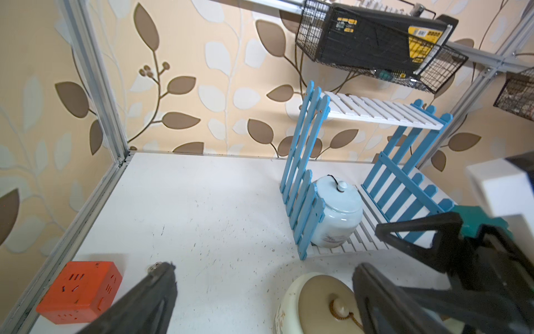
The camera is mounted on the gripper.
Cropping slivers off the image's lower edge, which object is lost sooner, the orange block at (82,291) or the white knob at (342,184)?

the orange block

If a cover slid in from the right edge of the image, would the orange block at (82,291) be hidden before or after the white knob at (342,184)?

after

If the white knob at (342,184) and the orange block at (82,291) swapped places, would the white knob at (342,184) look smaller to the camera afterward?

no

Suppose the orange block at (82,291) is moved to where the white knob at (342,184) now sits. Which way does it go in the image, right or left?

right

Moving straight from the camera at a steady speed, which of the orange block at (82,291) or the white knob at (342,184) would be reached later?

the white knob

